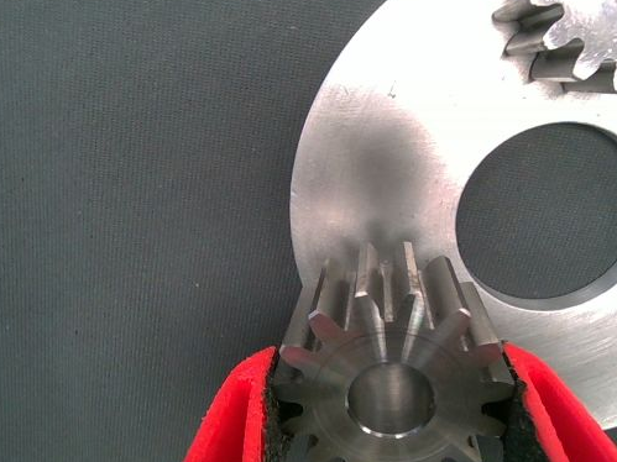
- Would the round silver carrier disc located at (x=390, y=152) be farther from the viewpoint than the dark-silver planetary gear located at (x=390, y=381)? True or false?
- True
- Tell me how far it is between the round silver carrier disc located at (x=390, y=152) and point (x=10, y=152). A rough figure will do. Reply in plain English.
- About 10 cm, straight-line.
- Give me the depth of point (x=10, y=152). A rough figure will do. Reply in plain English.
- Looks like 14 cm.
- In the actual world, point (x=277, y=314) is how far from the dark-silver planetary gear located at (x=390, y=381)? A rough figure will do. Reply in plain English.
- ~6 cm
